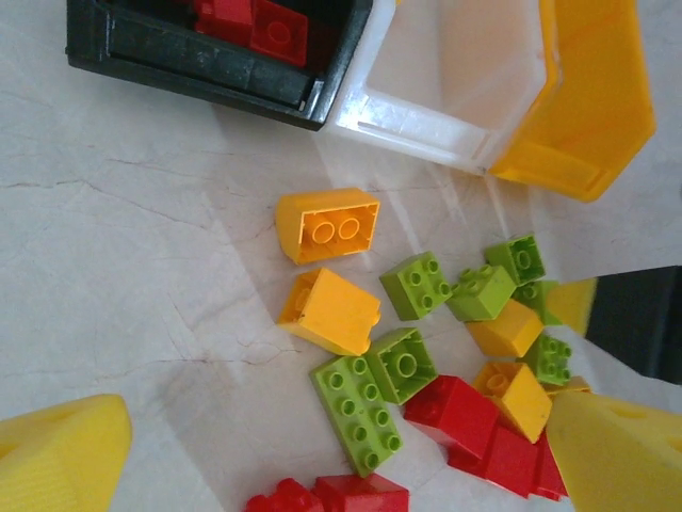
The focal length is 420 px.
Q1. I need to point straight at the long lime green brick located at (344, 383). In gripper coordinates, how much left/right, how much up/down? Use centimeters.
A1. 0.5 to the right, 8.6 down

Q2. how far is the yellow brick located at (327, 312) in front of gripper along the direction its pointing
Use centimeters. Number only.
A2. 10.5

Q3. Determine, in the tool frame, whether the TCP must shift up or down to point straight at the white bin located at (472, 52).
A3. up

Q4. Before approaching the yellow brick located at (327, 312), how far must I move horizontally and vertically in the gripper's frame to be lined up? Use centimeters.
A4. 0.4 to the left, 4.2 down

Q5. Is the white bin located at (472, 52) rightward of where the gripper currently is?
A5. yes

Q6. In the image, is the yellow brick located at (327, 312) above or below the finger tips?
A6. above

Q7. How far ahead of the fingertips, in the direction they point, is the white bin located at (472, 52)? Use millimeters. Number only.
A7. 257

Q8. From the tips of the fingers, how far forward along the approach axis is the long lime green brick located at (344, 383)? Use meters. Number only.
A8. 0.103

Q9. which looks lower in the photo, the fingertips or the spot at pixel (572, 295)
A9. the fingertips

